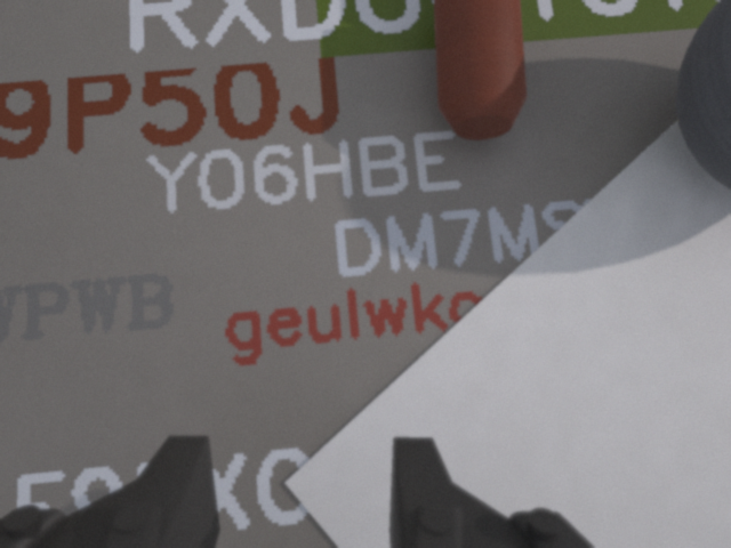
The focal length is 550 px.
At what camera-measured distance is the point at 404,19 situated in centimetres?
15.6

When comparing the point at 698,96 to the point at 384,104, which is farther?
the point at 384,104

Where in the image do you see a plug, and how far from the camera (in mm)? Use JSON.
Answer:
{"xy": [480, 65], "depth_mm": 130}

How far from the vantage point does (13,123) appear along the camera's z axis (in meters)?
0.149

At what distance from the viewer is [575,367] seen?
5.43 inches

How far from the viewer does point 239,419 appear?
13.6 centimetres

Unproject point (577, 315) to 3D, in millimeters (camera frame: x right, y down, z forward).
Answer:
(54, 11, 140)

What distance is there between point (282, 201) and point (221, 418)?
0.187ft

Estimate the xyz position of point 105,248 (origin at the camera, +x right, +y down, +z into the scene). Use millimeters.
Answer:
(-67, -7, 143)

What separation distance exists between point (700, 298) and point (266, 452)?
116 mm

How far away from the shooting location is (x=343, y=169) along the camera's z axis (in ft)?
0.485

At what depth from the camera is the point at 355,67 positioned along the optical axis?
6.04 inches

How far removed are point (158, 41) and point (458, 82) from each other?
8.5 cm

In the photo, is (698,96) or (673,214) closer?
(698,96)

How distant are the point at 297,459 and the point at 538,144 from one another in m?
0.103

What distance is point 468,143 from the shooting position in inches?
5.89

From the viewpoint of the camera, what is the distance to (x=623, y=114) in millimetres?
152
